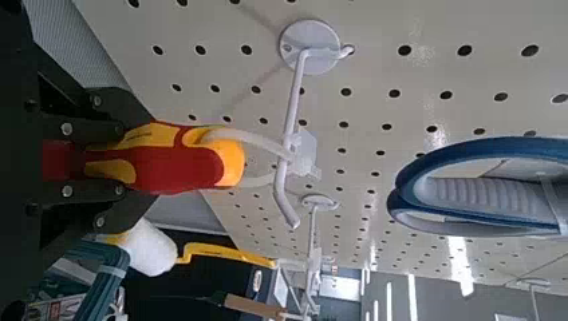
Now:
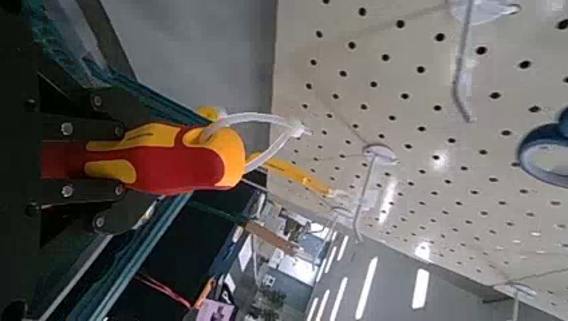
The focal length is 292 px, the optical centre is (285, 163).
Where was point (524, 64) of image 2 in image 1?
[394, 93]
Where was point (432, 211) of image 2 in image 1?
[401, 237]
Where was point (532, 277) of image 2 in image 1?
[539, 269]
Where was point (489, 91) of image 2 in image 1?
[379, 124]
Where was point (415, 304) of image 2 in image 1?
[466, 292]
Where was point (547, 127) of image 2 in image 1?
[394, 194]
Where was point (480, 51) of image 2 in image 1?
[345, 92]
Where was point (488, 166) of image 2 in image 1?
hidden
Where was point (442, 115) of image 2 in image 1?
[351, 155]
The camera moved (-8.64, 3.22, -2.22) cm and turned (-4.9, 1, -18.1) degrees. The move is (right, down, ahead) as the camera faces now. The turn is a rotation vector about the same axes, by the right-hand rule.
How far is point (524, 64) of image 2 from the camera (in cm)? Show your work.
Match in image 1: (394, 93)
Lens distortion: small
Corrected for the turn = (394, 93) rotated by (4.9, -1, 18.1) degrees = (411, 104)
Shift in x = 411 - 524 = -113 px
Pixels from centre = 411 - 285 = 126 px
Depth = (focal length × move right - pixels from centre × move ahead) / shift = (292 × (-8.64) - 126 × (-2.22)) / (-113) = (-2522.88 - (-279.72)) / (-113) = -2243.16 / (-113) = 19.9 cm
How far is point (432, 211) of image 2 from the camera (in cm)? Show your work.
Match in image 1: (401, 237)
Lens distortion: small
Corrected for the turn = (401, 237) rotated by (4.9, -1, 18.1) degrees = (369, 241)
Shift in x = 369 - 432 = -63 px
Pixels from centre = 369 - 285 = 84 px
Depth = (focal length × move right - pixels from centre × move ahead) / shift = (292 × (-8.64) - 84 × (-2.22)) / (-63) = (-2522.88 - (-186.48)) / (-63) = -2336.4 / (-63) = 37.1 cm
